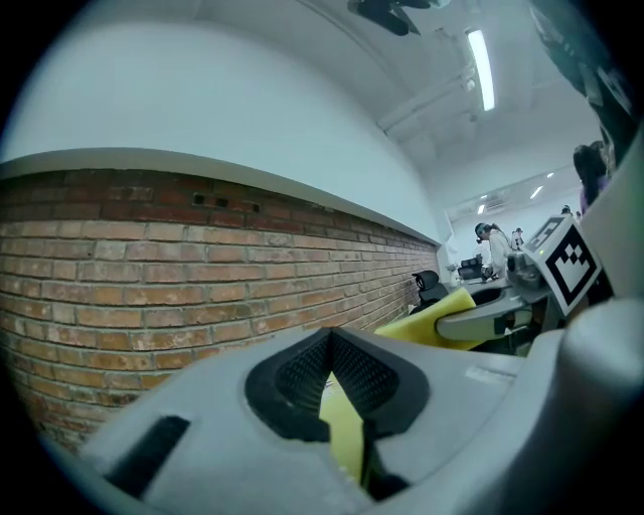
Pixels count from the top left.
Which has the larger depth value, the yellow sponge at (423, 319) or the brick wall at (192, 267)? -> brick wall
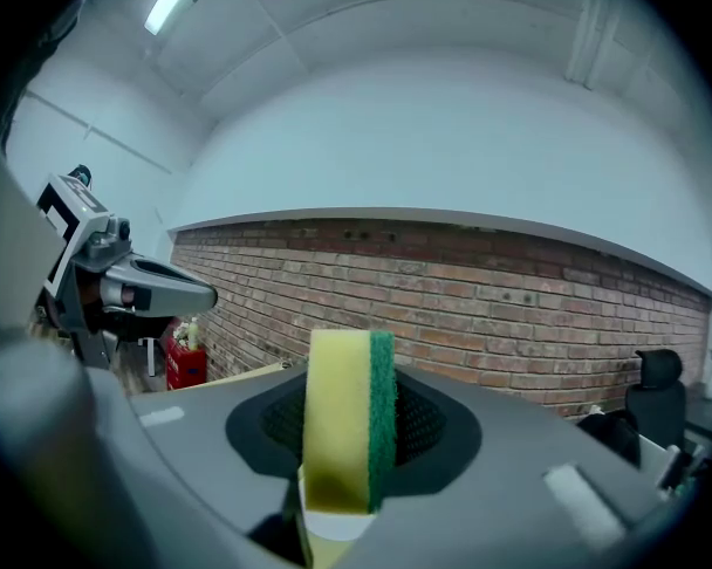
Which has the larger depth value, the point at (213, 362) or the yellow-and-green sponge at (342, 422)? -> point at (213, 362)
